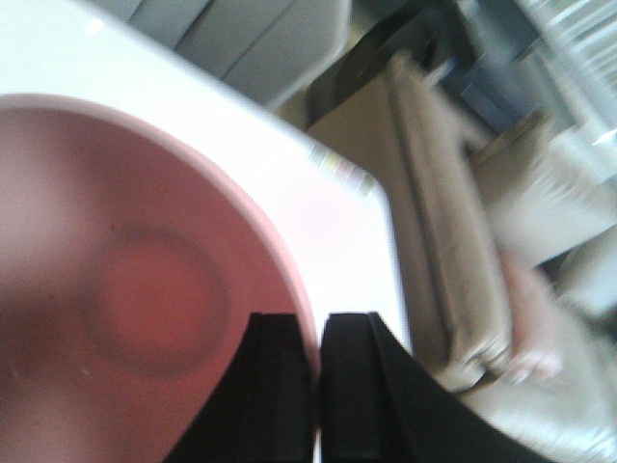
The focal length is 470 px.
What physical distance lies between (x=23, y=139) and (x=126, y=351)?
84mm

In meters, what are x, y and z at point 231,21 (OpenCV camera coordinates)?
(-0.157, -0.423, 1.017)

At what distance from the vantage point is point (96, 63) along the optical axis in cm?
52.2

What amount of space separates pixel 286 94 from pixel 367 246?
1.584ft

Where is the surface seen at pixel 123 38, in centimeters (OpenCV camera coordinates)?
(-21.7, -21.7, 57.0)

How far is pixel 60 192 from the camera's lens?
0.156 m

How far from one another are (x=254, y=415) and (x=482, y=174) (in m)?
1.573

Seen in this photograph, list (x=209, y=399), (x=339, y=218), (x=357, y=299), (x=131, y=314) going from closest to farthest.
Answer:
(x=209, y=399) < (x=131, y=314) < (x=357, y=299) < (x=339, y=218)

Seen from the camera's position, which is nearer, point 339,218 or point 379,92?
point 339,218

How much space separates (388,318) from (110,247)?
0.573 metres

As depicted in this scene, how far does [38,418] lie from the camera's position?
0.528 ft

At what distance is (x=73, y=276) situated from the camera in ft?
0.572

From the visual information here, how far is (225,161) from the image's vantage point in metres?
0.599

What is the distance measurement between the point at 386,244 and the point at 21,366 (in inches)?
26.12

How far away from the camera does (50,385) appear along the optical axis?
167mm

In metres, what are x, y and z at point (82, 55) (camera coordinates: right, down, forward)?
(-0.239, -0.176, 0.513)

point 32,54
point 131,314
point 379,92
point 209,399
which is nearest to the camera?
point 209,399

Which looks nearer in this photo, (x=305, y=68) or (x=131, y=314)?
(x=131, y=314)

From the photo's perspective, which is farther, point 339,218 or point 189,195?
point 339,218

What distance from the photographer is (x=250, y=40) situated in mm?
1042

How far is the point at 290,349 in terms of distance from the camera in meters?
0.101

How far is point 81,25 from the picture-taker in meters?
0.532

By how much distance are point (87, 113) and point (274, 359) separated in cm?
8.8
